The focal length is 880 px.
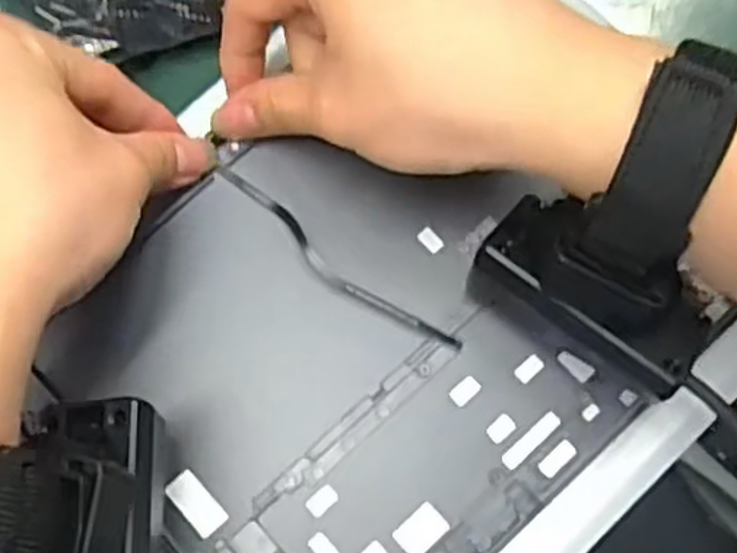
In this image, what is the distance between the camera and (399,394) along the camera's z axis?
0.961ft

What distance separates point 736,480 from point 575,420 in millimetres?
581

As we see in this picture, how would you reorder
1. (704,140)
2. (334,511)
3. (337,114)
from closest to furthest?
(704,140)
(337,114)
(334,511)

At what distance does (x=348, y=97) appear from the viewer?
0.828ft

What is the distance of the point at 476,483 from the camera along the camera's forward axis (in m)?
0.288

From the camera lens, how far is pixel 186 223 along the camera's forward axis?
30.4 cm

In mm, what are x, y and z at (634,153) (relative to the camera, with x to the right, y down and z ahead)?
(65, -30, 218)

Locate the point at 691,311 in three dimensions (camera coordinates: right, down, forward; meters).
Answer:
(0.096, 0.010, 0.267)

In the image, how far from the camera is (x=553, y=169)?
9.20 inches

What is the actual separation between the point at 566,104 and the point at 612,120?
0.039 ft

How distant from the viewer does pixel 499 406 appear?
29.4cm

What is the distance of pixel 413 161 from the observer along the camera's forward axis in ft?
0.832

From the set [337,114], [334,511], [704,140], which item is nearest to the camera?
[704,140]

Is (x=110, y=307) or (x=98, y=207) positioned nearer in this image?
(x=98, y=207)

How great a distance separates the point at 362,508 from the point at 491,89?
0.140m

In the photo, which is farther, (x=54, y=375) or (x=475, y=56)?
(x=54, y=375)

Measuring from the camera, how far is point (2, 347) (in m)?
0.194

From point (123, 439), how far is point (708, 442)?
695mm

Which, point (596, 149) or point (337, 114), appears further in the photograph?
point (337, 114)

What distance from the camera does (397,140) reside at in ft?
0.824

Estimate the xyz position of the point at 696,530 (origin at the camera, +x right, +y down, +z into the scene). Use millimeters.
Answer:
(176, 136, 480)

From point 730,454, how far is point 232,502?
0.636 meters

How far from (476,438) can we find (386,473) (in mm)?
32
